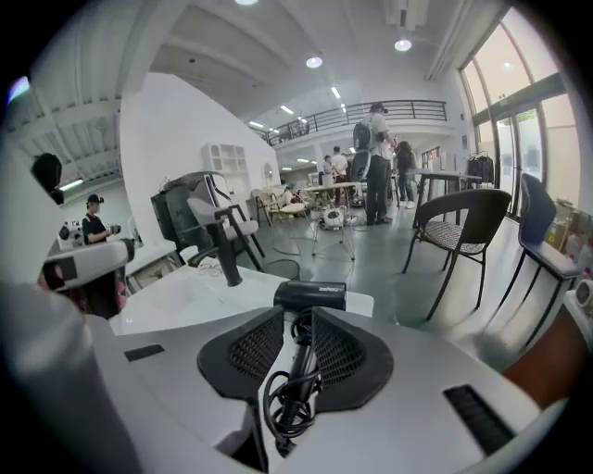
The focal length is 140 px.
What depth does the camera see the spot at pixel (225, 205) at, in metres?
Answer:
About 1.47 meters.
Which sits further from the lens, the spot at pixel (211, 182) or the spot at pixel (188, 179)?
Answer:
The spot at pixel (211, 182).
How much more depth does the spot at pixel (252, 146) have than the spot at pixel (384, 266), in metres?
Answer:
About 1.98 meters.
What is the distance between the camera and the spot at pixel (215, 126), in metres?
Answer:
About 2.09 meters.
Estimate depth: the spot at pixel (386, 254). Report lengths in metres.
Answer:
About 1.19 meters.
